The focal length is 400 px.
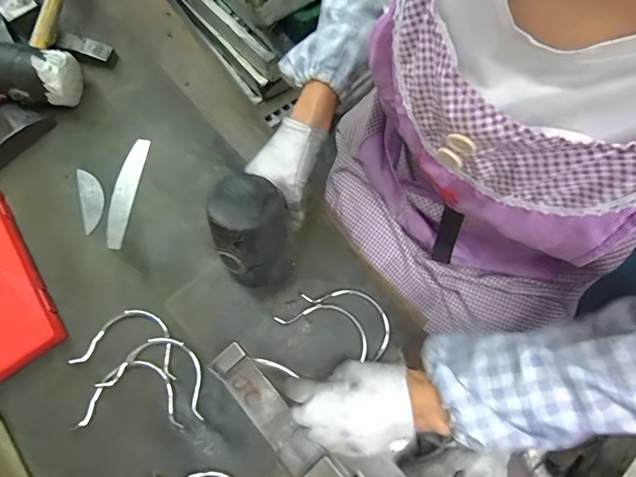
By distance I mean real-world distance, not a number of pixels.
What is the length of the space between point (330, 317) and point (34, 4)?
2.156 feet

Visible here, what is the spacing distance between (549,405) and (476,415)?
57 mm

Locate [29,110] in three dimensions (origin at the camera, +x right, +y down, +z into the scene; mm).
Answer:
(-403, -178, 548)

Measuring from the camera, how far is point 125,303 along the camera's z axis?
48.2cm

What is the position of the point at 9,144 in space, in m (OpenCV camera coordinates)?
(-0.426, -0.129, 0.541)

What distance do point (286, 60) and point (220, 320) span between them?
11.86 inches

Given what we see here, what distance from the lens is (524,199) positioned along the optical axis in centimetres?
28.2

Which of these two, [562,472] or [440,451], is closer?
[440,451]

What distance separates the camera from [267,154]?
0.41 meters

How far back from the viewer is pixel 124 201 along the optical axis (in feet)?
1.74

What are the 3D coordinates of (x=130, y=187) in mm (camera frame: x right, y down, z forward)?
(-255, -69, 537)

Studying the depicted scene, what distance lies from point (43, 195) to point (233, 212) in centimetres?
37.4

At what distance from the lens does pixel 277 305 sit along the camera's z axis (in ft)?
1.55

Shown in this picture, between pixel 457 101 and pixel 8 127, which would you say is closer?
pixel 457 101

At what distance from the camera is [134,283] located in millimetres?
489

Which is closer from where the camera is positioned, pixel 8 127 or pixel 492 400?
pixel 492 400

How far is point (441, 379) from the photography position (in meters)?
0.35

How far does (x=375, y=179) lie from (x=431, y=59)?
296 mm

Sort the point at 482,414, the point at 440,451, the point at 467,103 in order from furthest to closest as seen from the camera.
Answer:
the point at 440,451 → the point at 482,414 → the point at 467,103

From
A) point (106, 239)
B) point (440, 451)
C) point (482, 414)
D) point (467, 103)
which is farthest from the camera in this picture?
point (106, 239)

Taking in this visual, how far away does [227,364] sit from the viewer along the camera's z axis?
1.448 feet

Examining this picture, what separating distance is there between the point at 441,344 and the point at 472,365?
0.04 m

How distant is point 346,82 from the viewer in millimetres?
411
